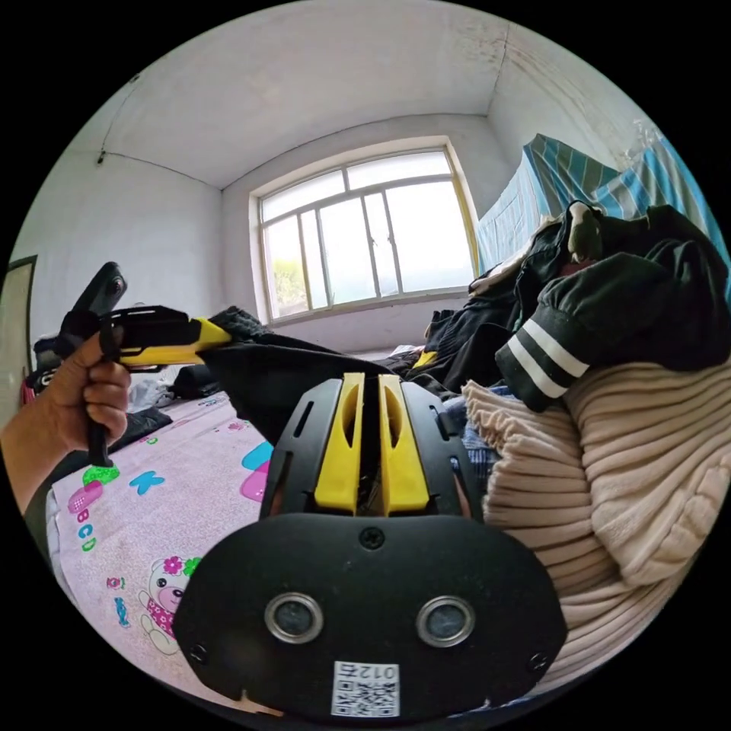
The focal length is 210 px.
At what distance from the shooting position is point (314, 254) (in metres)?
2.286

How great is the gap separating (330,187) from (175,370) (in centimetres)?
268.0

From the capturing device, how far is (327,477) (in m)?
0.064

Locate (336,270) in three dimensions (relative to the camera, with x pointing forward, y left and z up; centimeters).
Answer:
(227.7, 32.6, 115.3)

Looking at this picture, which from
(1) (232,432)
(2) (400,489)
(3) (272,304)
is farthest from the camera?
(3) (272,304)

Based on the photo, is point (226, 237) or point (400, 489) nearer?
point (400, 489)

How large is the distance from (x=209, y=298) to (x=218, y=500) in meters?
2.826

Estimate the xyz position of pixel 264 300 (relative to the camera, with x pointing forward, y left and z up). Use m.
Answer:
(2.490, 1.301, 0.917)

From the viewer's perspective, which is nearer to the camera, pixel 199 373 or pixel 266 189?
pixel 199 373

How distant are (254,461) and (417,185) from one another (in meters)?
2.825

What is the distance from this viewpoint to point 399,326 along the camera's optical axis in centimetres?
202.8

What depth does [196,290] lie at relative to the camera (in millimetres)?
1996

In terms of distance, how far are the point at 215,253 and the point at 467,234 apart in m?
3.114

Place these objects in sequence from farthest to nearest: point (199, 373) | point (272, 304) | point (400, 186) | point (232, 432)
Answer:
point (272, 304), point (400, 186), point (199, 373), point (232, 432)

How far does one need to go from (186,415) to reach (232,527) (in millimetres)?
768

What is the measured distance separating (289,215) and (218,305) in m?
1.490

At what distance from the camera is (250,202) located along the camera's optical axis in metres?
2.076

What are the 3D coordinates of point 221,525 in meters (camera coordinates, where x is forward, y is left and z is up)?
(0.214, 0.205, -0.219)

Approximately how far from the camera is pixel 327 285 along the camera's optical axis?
232.4 centimetres

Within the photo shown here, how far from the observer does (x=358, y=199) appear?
201.6 cm

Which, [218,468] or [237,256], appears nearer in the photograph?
[218,468]

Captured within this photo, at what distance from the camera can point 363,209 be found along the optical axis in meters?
2.024

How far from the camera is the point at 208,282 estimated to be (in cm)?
214.8
